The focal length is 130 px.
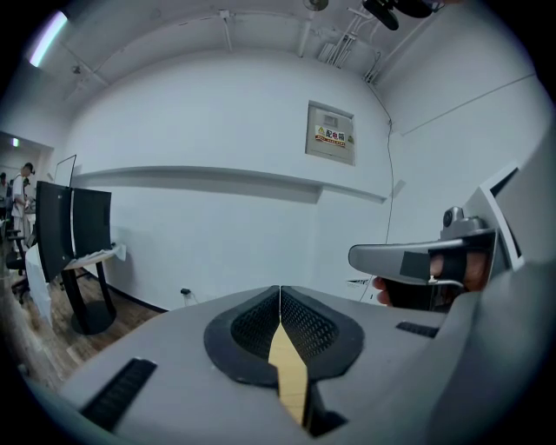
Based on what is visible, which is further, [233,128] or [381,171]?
[381,171]

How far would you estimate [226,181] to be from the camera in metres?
0.998

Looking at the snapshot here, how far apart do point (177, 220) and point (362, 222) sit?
62.67 inches

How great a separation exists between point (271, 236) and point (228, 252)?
0.369 metres

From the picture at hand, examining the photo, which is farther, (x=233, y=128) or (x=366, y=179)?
(x=366, y=179)

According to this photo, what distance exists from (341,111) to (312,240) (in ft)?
4.107

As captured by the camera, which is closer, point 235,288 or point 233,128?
point 233,128

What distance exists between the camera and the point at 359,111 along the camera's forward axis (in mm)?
979

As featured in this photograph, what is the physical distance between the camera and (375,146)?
39.66 inches

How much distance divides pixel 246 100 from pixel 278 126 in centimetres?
38.2

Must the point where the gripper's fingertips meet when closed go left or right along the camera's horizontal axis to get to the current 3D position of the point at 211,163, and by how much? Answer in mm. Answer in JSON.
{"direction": "left", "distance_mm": 484}

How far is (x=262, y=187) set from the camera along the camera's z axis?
1039 mm

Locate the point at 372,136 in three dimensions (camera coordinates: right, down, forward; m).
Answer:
(0.926, -0.833, 1.002)

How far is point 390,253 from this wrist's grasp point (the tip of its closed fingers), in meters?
0.090

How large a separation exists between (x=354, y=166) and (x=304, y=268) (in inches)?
38.17

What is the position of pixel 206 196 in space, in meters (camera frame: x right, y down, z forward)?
(-0.586, -0.195, 0.977)

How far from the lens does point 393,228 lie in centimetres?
97.3

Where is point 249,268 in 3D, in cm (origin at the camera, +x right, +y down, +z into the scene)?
(-23.7, 39.6, 102.8)

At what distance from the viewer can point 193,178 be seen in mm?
958

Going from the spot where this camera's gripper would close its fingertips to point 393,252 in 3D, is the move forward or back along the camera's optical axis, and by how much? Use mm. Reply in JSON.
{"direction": "back", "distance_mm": 26}

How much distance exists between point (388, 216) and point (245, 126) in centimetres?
150.8

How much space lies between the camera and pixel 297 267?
1.077 m

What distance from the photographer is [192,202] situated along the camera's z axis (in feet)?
3.152

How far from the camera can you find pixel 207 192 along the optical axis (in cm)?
97.8

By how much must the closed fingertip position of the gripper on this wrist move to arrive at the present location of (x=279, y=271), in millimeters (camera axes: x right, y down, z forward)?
(-2, 373, 949)
